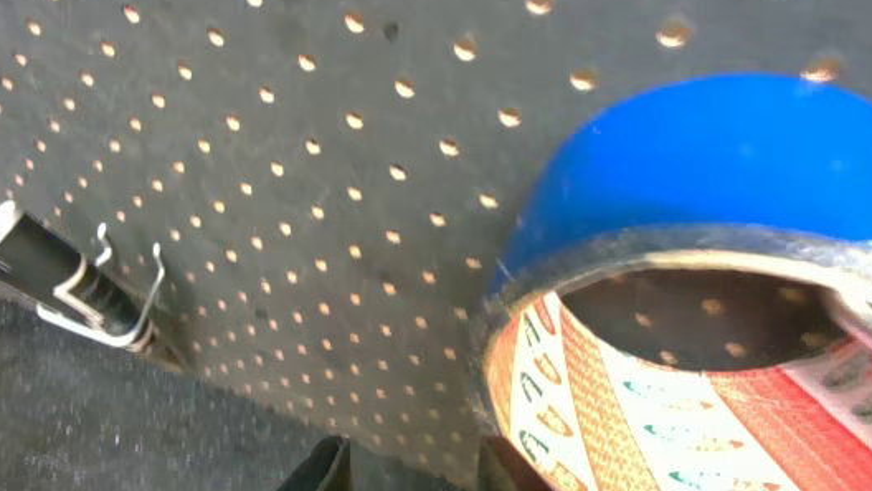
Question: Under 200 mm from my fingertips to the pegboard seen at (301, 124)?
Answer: yes

